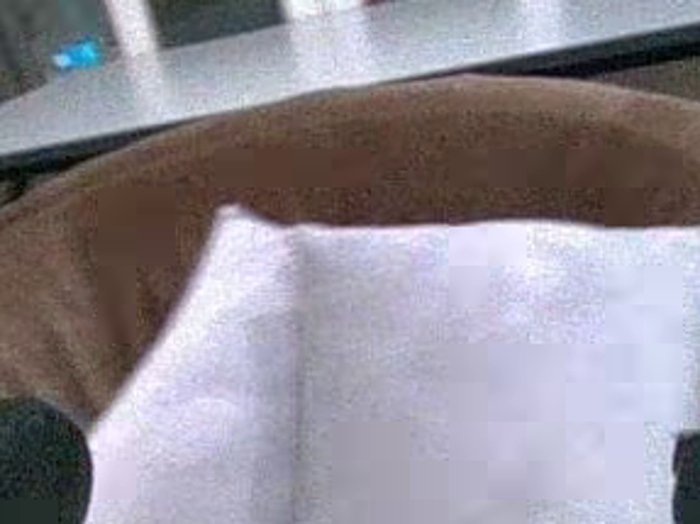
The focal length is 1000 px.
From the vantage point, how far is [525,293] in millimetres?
583

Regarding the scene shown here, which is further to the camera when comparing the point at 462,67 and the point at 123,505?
the point at 462,67

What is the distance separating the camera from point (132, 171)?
91.4cm

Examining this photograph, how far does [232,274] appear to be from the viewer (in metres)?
0.773

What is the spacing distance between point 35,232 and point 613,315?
0.540 meters

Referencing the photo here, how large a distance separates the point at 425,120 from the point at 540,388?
14.42 inches

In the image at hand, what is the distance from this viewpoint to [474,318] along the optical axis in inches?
22.76

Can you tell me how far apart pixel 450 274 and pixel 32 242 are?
1.455 feet

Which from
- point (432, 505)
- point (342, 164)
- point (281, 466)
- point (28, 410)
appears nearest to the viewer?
point (28, 410)

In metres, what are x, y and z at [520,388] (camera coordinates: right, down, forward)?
(0.093, 0.070, 0.546)

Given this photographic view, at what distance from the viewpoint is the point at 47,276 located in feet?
2.862

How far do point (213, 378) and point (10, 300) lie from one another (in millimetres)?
257

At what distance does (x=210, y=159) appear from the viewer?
0.900 metres

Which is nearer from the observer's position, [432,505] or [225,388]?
[432,505]

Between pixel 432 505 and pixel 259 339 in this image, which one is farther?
pixel 259 339

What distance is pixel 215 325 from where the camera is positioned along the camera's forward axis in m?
0.735

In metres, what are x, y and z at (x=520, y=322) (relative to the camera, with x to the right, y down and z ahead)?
(0.097, 0.035, 0.571)

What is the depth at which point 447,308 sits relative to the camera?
58.8 centimetres

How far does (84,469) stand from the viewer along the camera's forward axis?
0.095 meters

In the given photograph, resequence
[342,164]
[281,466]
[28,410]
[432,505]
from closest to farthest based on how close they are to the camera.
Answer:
[28,410] → [432,505] → [281,466] → [342,164]

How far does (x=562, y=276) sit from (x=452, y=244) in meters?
0.072

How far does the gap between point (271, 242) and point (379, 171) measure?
0.408ft

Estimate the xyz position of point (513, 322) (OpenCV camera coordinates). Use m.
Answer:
(0.093, 0.035, 0.572)
